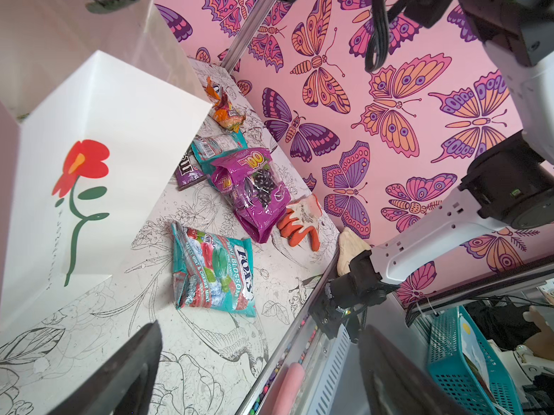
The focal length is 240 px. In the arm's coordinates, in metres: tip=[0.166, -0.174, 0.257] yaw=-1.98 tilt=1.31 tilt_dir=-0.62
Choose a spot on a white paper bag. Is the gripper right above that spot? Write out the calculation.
White paper bag: pixel (49, 187)
Spot straight below the gripper: (106, 406)
Gap right in the picture ≈ -0.096 m
Gap up in the picture ≈ 0.054 m
Picture right, in the arm's axes = (cos(yaw), sin(yaw)) = (cos(-1.98), sin(-1.98)) = (-0.398, -0.917)
Picture up, in the arm's axes = (-sin(yaw), cos(yaw)) = (0.917, -0.398)
Move = gap right · picture right + gap up · picture up = -0.096 · (-0.398, -0.917) + 0.054 · (0.917, -0.398) = (0.088, 0.067) m
New position = tip + move = (0.166, -0.174) + (0.088, 0.067) = (0.254, -0.107) m
Distance to move = √(0.088² + 0.067²) = 0.111 m
Lined up (within 0.02 m)? 0.111 ≥ 0.02, so no
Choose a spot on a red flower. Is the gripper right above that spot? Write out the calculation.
Red flower: pixel (86, 155)
Spot straight below the gripper: (106, 406)
Gap right in the picture ≈ -0.093 m
Gap up in the picture ≈ 0.081 m
Picture right, in the arm's axes = (cos(yaw), sin(yaw)) = (cos(-1.98), sin(-1.98)) = (-0.398, -0.917)
Picture up, in the arm's axes = (-sin(yaw), cos(yaw)) = (0.917, -0.398)
Move = gap right · picture right + gap up · picture up = -0.093 · (-0.398, -0.917) + 0.081 · (0.917, -0.398) = (0.111, 0.053) m
New position = tip + move = (0.166, -0.174) + (0.111, 0.053) = (0.277, -0.121) m
Distance to move = √(0.111² + 0.053²) = 0.123 m
Lined up (within 0.02 m)? 0.123 ≥ 0.02, so no
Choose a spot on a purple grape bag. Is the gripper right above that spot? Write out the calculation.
Purple grape bag: pixel (245, 178)
Spot straight below the gripper: (106, 406)
Gap right in the picture ≈ 0.098 m
Gap up in the picture ≈ 0.329 m
Picture right, in the arm's axes = (cos(yaw), sin(yaw)) = (cos(-1.98), sin(-1.98)) = (-0.398, -0.917)
Picture up, in the arm's axes = (-sin(yaw), cos(yaw)) = (0.917, -0.398)
Move = gap right · picture right + gap up · picture up = 0.098 · (-0.398, -0.917) + 0.329 · (0.917, -0.398) = (0.263, -0.221) m
New position = tip + move = (0.166, -0.174) + (0.263, -0.221) = (0.429, -0.395) m
Distance to move = √(0.263² + (-0.221)²) = 0.344 m
Lined up (within 0.02 m)? 0.344 ≥ 0.02, so no
